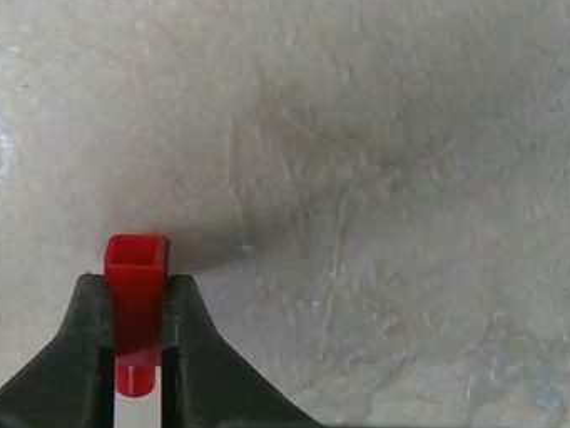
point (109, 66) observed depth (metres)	0.14
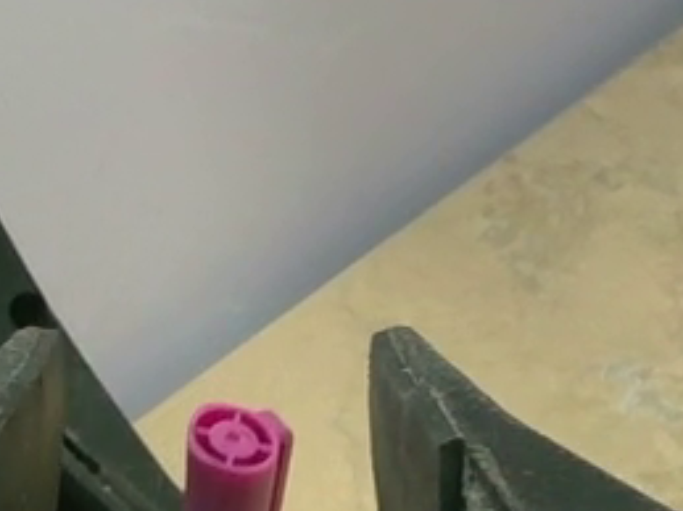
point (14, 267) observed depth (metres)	0.20
